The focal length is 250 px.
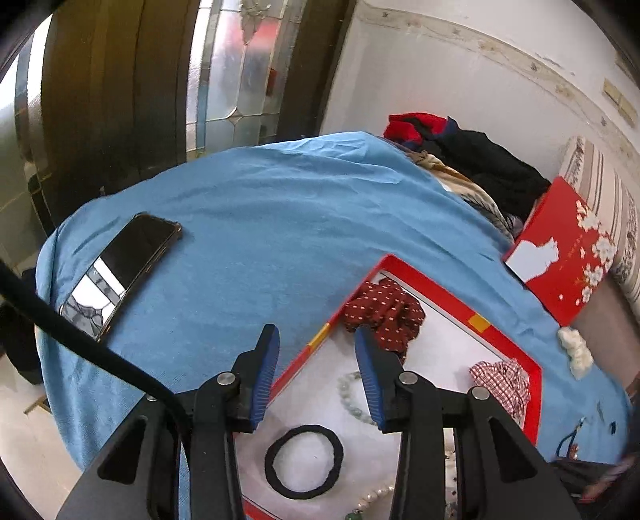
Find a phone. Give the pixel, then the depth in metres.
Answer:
(120,276), 0.178 metres

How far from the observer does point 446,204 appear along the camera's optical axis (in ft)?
1.453

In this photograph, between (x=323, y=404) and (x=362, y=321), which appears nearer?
(x=323, y=404)

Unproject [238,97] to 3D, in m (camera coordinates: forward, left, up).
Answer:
(0.615, 0.252, 0.534)

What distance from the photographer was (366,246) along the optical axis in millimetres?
301

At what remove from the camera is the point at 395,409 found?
6.2cm

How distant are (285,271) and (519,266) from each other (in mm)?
451

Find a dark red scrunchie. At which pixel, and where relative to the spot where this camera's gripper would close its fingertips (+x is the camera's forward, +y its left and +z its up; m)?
[384, 316], offset (0.047, -0.050, -0.002)

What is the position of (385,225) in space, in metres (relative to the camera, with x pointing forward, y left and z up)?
(0.351, -0.100, 0.062)

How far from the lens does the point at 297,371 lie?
17.0 centimetres

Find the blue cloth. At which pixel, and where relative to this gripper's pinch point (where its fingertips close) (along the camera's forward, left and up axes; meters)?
(260, 224), offset (0.148, 0.066, 0.084)

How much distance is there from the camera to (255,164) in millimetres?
372

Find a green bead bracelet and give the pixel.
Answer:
(352, 396)

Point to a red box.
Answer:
(560, 256)

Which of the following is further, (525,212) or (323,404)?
(525,212)

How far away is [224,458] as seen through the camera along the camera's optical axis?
43 mm

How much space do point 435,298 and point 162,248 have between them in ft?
0.967

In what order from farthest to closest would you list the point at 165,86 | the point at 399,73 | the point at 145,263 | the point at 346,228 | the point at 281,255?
the point at 399,73 > the point at 165,86 > the point at 346,228 > the point at 281,255 > the point at 145,263

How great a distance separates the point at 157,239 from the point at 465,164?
696 millimetres

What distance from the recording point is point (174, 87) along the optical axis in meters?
0.439

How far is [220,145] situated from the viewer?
693mm

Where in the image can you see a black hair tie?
[304,460]

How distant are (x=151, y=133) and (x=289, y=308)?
64.4 centimetres
